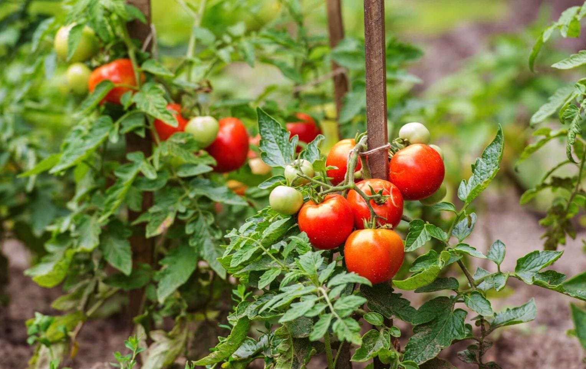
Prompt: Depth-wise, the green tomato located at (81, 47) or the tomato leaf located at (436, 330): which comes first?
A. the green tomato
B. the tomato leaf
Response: B

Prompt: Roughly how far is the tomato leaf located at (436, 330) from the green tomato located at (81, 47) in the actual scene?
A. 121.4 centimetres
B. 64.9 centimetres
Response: B

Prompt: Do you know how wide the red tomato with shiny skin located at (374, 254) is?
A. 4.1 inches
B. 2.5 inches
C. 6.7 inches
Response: B

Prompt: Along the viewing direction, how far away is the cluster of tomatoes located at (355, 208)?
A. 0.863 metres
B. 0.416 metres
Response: A

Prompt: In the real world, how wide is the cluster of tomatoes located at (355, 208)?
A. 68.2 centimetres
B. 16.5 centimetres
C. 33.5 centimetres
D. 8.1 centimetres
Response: B

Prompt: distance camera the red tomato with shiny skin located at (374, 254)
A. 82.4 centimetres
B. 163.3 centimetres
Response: A

